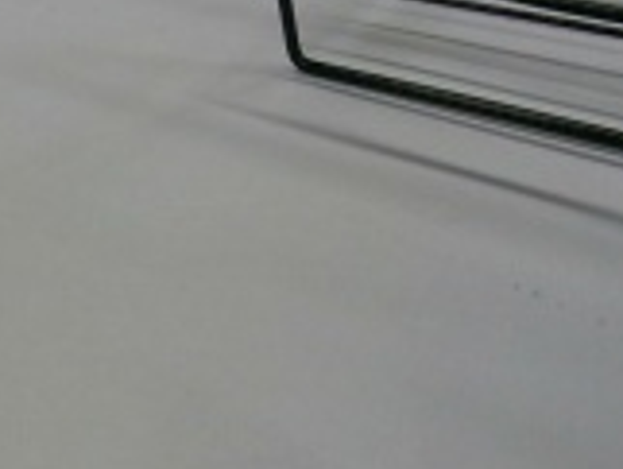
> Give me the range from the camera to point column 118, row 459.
17.5 centimetres
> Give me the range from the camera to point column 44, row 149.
26.8 centimetres
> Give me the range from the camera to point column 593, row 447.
16.7 centimetres
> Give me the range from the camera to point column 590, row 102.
24.8 centimetres
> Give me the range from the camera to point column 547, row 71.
26.2 centimetres
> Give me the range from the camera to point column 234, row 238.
22.4 centimetres
